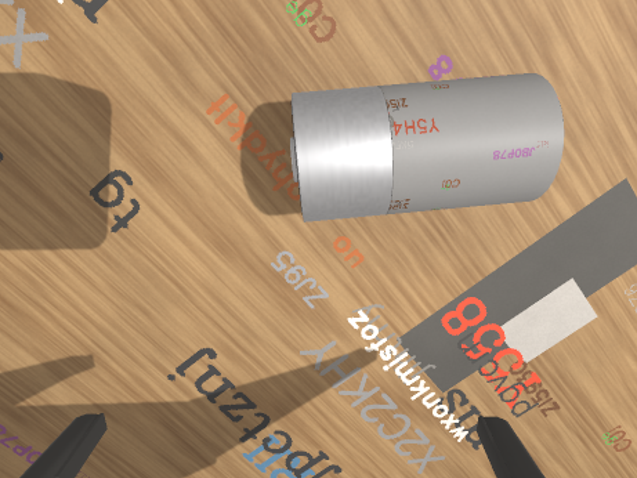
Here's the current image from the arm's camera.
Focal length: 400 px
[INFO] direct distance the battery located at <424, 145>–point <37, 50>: 0.106 meters.
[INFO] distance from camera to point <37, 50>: 0.108 meters.
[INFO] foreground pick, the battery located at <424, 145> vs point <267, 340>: The battery located at <424, 145>.
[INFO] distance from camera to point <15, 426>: 0.147 meters.
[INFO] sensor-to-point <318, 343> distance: 0.142 meters.
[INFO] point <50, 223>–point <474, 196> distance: 0.124 meters.
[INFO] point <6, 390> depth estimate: 0.142 meters.
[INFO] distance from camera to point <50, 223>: 0.124 meters.
